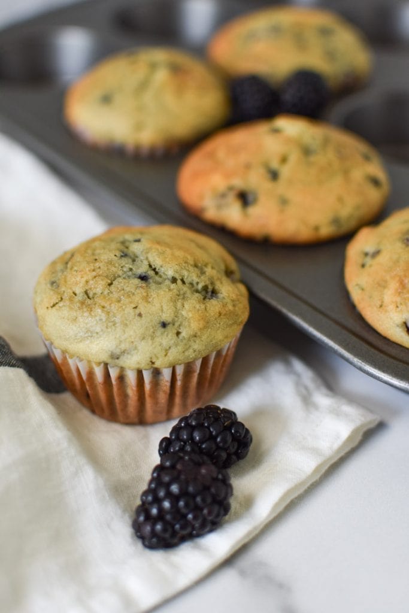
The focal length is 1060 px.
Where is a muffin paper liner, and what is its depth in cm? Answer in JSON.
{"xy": [143, 385], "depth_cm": 35.1}
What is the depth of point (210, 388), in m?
0.37
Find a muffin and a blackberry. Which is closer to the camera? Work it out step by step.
Muffin: pixel (142, 321), depth: about 34.0 cm
Blackberry: pixel (181, 501), depth: about 30.7 cm
Comparison: 30.7 < 34.0
Answer: blackberry
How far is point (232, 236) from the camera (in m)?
0.42
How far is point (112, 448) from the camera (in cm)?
35.3
